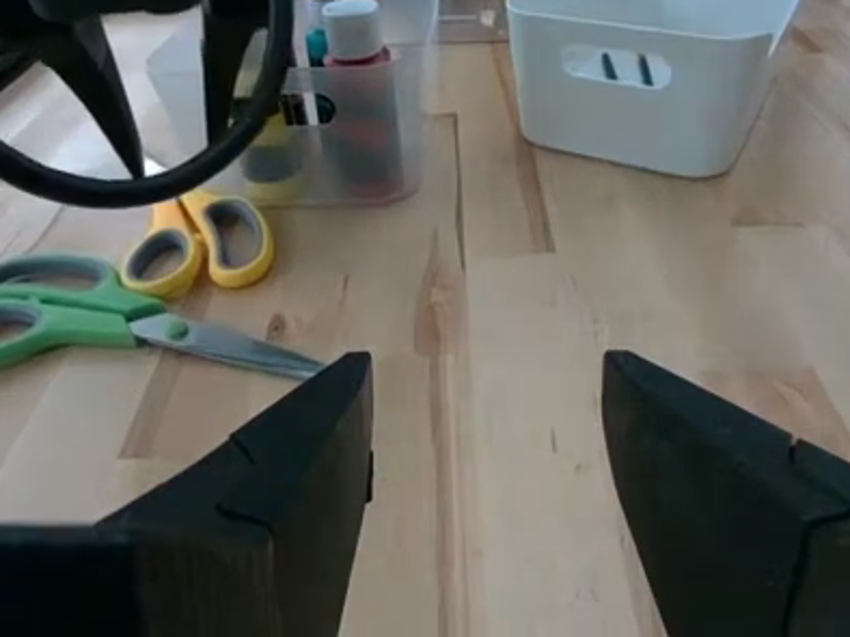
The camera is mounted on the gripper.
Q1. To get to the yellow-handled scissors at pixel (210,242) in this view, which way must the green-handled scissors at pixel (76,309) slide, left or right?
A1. right

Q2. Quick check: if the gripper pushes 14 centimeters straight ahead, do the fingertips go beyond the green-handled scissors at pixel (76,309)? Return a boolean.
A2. false

